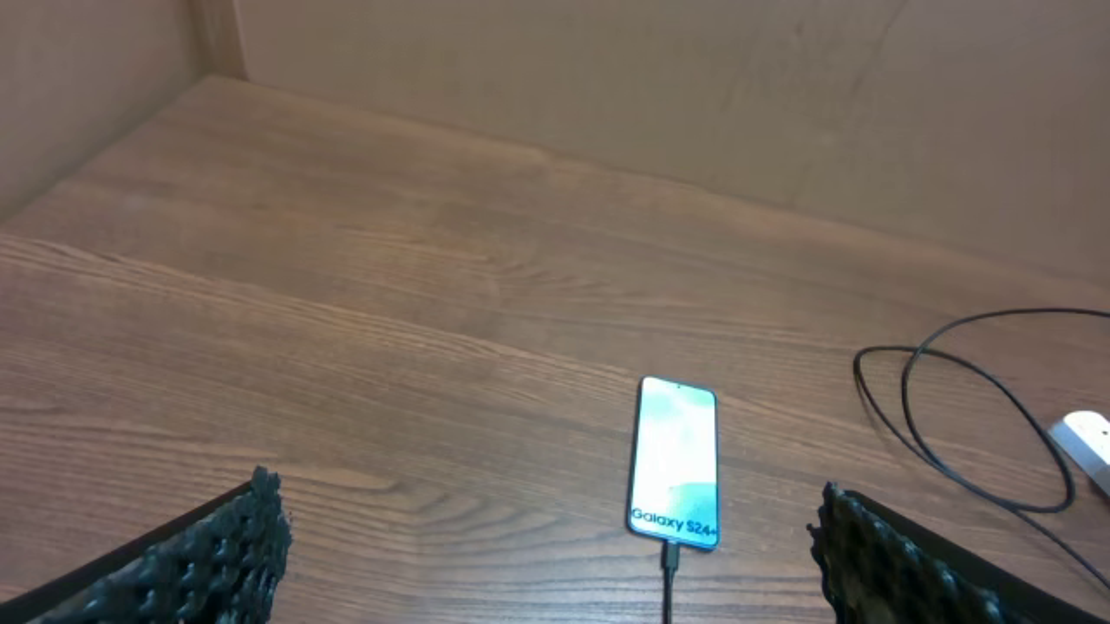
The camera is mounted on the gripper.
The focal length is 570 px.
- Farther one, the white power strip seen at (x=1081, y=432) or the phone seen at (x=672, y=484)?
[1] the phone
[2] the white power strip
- 2
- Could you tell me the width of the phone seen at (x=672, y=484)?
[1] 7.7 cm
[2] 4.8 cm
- 1
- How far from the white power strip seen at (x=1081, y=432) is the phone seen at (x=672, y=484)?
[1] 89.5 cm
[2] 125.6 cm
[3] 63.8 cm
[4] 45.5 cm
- 4
